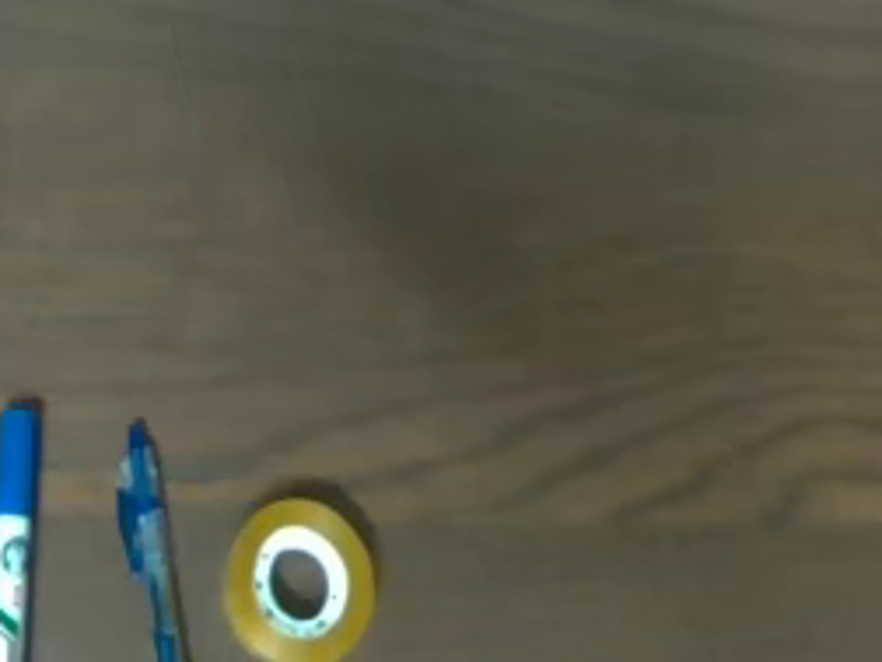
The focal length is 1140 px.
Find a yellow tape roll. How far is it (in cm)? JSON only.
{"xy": [299, 639], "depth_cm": 39.8}
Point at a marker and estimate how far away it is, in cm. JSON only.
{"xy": [1, 600], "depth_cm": 38.9}
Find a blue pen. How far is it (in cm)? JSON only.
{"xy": [141, 513], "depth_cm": 41.9}
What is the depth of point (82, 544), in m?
0.413
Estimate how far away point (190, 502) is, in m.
0.426
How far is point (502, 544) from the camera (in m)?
0.440
